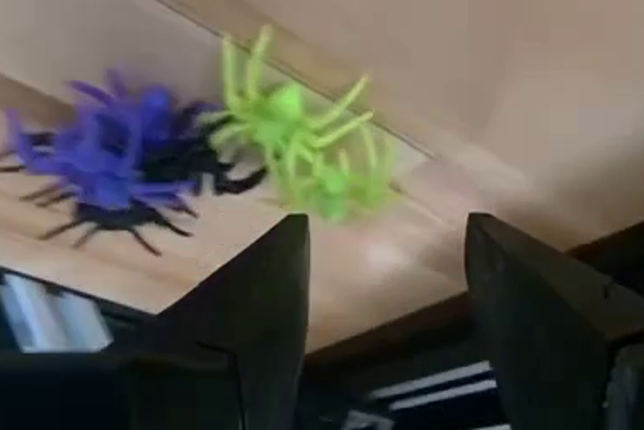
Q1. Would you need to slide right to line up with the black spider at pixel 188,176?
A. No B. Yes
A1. A

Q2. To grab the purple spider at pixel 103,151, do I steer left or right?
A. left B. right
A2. A

